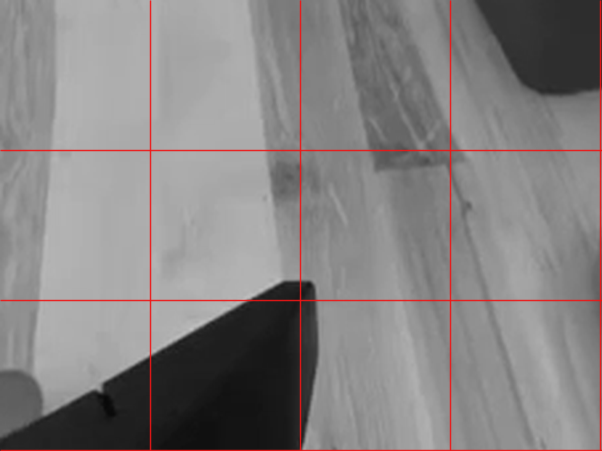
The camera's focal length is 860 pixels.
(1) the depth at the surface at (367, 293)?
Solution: 33.3 centimetres
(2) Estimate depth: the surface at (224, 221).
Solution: 35.6 centimetres
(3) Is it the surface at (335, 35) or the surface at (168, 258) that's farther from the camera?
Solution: the surface at (335, 35)
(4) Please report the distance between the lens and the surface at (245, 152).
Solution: 37.8 centimetres
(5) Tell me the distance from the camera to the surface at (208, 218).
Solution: 35.7 centimetres
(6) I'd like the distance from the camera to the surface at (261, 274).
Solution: 34.0 centimetres
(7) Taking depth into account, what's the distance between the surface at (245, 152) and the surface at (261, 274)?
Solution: 6.3 centimetres
